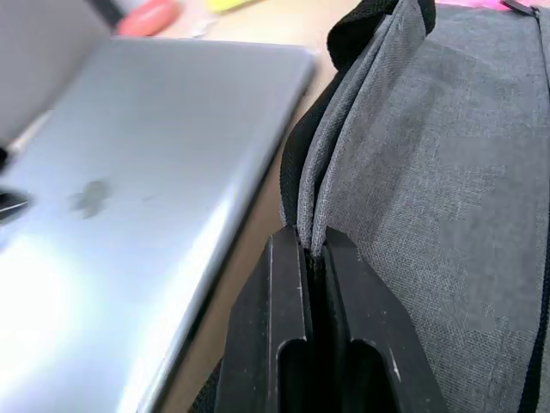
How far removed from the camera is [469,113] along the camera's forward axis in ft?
0.501

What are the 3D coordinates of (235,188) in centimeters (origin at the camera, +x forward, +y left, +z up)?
(19.8, 2.2, 1.0)

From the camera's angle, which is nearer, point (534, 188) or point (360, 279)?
point (360, 279)

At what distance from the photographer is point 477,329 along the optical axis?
0.301 feet

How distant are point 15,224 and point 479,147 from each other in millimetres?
285

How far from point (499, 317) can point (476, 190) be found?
49mm

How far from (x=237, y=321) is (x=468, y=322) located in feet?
0.227

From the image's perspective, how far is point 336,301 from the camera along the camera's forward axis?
67mm

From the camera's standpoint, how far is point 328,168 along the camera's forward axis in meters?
0.092

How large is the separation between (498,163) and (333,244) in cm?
9.5

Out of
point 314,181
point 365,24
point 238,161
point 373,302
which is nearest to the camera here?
point 373,302

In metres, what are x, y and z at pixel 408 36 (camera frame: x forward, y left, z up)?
(0.132, -0.054, 0.068)

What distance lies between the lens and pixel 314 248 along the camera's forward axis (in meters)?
0.081

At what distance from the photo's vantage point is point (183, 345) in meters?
0.159

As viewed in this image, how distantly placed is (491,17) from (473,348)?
24.2 cm

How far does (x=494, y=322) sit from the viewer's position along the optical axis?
0.093 m

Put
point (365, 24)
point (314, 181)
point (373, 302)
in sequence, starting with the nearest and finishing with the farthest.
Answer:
1. point (373, 302)
2. point (314, 181)
3. point (365, 24)

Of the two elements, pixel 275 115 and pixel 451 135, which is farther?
pixel 275 115

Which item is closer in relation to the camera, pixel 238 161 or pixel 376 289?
pixel 376 289

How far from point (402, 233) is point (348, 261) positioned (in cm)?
4.5

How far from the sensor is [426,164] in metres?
0.131

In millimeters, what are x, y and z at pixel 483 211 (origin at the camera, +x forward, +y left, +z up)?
(118, -74, -1)

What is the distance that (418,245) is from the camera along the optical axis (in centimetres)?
10.7
